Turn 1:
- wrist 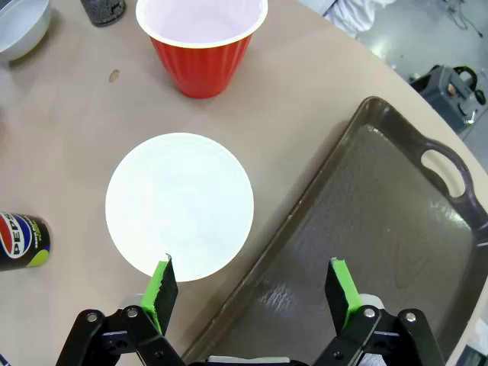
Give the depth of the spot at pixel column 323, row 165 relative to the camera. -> 24.0 cm
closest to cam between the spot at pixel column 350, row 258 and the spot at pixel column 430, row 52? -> the spot at pixel column 350, row 258
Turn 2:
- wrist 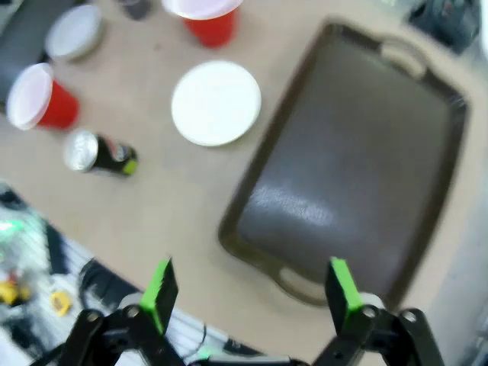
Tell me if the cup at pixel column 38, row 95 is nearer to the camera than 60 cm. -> yes
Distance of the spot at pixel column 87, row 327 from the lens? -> 8.2 cm
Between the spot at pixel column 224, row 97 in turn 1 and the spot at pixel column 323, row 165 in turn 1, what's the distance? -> 12.1 cm
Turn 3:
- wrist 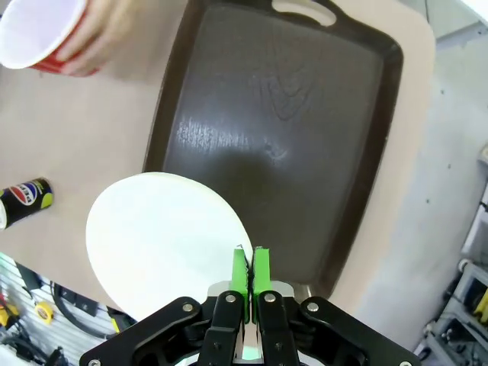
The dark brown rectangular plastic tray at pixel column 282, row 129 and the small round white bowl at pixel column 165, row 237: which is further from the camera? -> the dark brown rectangular plastic tray
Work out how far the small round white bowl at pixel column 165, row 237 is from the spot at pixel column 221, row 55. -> 25.2 cm
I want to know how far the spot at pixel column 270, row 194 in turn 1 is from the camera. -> 26.0 cm
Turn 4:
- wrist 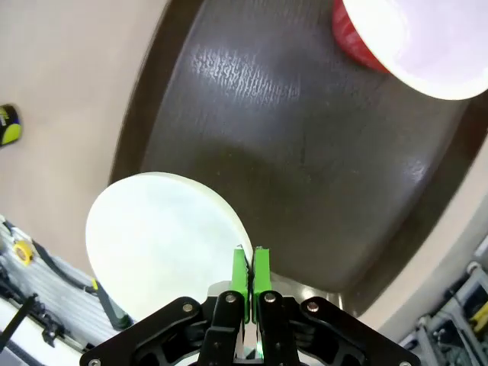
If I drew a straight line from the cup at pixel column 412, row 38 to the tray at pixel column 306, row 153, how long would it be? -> 14.2 cm
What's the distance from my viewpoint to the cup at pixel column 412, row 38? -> 8.8 cm
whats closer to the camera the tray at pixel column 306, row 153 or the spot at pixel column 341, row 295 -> the tray at pixel column 306, row 153
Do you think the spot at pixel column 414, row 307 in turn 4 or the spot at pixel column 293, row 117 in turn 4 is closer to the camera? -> the spot at pixel column 293, row 117 in turn 4
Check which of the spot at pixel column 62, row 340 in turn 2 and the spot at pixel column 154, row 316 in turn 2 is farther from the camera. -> the spot at pixel column 62, row 340 in turn 2
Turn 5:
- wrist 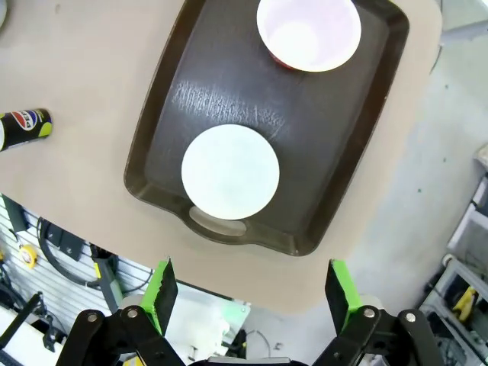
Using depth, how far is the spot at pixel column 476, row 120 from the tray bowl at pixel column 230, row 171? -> 170.3 cm
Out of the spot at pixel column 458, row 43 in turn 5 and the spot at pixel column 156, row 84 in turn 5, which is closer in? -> the spot at pixel column 156, row 84 in turn 5
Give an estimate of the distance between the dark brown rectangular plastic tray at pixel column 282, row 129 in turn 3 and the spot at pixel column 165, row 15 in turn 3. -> 22.5 cm
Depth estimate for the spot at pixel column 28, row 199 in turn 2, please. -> 42.4 cm
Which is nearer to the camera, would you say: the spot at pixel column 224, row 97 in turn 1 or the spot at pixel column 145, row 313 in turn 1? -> the spot at pixel column 145, row 313 in turn 1
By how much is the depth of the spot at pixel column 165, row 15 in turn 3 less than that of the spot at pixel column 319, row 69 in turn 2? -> 6.8 cm
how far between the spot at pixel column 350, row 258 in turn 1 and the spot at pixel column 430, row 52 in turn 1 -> 197.6 cm
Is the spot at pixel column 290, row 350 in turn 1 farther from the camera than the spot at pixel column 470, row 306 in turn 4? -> no
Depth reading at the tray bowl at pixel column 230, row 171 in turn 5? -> 31.4 cm
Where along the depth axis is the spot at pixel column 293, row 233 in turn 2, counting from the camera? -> 37.2 cm
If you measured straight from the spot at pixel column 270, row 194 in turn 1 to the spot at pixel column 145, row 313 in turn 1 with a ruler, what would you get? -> 18.1 cm
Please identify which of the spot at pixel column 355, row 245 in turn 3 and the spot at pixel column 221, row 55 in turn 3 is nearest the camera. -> the spot at pixel column 221, row 55 in turn 3
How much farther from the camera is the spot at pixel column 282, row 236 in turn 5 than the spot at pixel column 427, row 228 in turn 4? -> 18.3 cm
